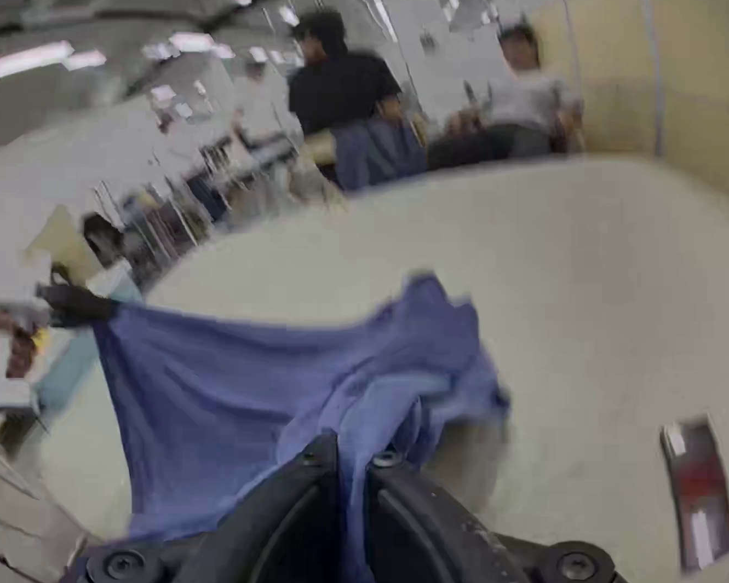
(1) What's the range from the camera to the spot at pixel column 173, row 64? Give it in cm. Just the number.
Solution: 497.2
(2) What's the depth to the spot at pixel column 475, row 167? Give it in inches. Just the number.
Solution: 50.0
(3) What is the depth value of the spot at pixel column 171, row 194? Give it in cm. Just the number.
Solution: 314.5
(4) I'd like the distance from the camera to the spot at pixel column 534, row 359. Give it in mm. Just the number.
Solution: 364
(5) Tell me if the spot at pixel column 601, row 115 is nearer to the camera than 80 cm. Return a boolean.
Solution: False
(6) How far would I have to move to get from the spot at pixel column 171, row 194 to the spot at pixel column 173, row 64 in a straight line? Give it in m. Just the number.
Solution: 4.913
